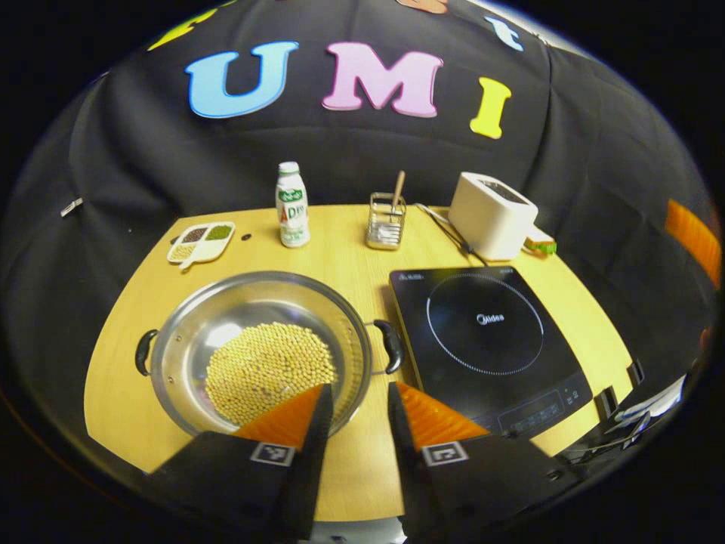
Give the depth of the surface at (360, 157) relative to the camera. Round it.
Around 68 cm.
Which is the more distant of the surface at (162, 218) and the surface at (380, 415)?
The surface at (162, 218).
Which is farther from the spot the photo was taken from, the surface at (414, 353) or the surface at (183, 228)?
The surface at (183, 228).
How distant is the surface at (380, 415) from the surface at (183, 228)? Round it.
Around 74 cm.
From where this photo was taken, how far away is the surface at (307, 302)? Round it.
Around 34 cm.
